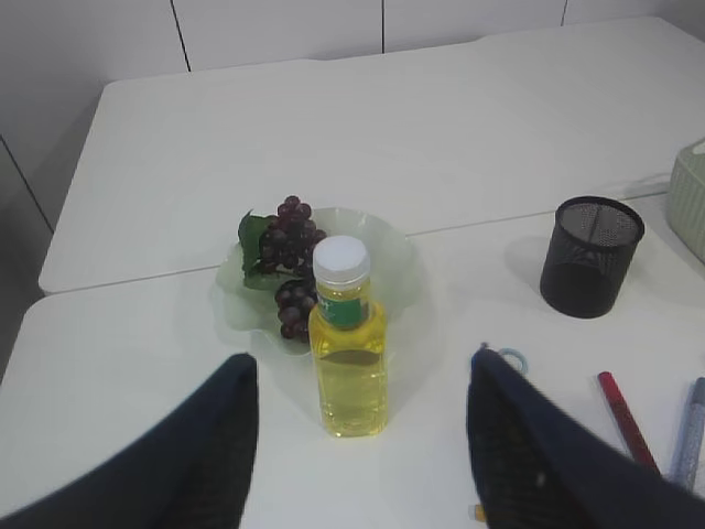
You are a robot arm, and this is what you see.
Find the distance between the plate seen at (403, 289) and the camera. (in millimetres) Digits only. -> 581
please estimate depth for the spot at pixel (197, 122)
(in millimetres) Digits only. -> 932
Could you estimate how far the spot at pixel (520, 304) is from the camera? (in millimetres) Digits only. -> 599
